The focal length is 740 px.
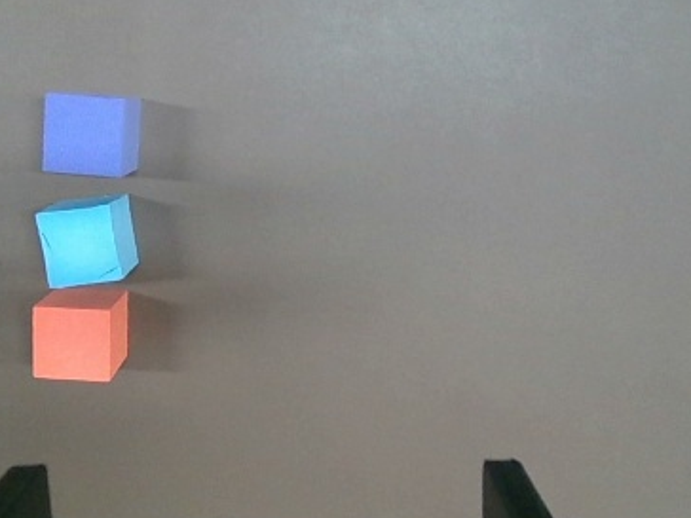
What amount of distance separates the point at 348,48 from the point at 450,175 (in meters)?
0.136

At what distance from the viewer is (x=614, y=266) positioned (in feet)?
2.124

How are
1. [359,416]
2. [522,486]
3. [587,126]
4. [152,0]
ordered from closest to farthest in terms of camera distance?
[522,486] < [152,0] < [587,126] < [359,416]

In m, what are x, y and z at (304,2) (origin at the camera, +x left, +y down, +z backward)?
(0.033, -0.207, -0.580)

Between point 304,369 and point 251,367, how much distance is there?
47 millimetres

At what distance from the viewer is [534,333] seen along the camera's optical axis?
0.659 meters

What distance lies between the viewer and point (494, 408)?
2.215 ft

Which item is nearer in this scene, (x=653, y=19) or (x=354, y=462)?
(x=653, y=19)

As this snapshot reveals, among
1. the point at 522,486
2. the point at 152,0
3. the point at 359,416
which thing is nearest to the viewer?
the point at 522,486

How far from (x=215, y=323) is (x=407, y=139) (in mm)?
229

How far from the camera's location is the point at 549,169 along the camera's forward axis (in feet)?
2.047

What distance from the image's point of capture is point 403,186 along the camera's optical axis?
24.47 inches

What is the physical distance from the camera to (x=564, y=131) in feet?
2.022

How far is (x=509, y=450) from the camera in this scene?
686mm

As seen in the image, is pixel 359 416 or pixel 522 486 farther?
pixel 359 416

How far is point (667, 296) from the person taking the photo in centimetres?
65.6

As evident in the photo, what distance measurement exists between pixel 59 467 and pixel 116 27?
0.396 m

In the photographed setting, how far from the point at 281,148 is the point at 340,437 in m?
0.266

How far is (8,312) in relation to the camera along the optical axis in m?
0.631

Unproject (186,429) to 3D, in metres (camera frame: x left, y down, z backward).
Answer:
(0.143, 0.153, -0.667)

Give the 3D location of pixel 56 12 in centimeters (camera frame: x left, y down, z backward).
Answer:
(23.4, -20.0, -57.1)

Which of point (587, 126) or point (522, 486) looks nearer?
point (522, 486)

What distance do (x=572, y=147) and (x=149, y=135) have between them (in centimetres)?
35.5
